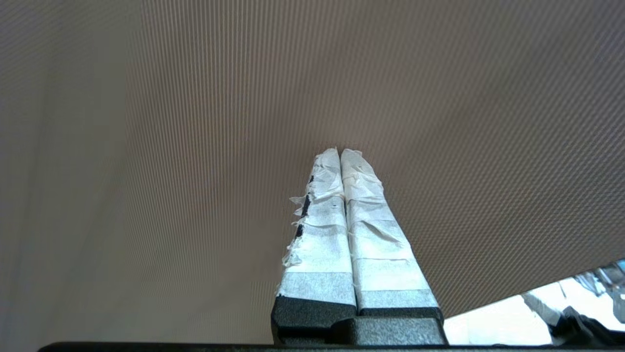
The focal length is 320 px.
i need the depth for the spot at 442,159
Reply in plain English.
Answer: The camera is 159 millimeters from the spot at 442,159.
